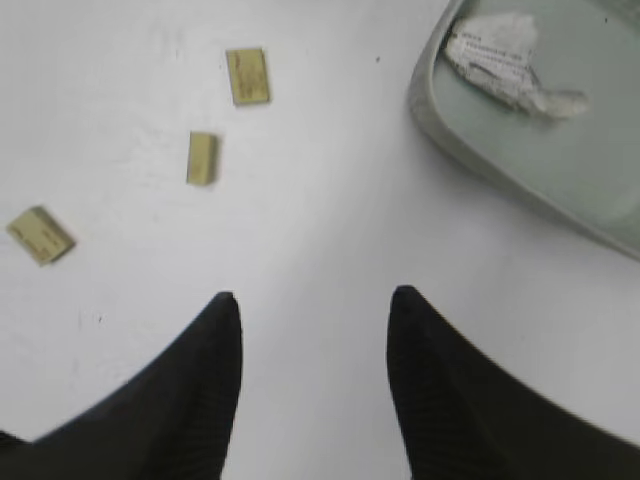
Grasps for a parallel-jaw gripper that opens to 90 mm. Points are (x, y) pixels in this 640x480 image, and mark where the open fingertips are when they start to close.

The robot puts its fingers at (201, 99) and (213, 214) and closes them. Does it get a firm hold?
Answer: Yes

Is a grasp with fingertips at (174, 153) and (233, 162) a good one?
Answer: Yes

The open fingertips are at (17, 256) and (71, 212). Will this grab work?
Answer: Yes

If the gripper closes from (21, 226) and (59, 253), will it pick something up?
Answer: No

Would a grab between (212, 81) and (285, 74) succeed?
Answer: Yes

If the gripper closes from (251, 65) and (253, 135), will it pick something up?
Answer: No

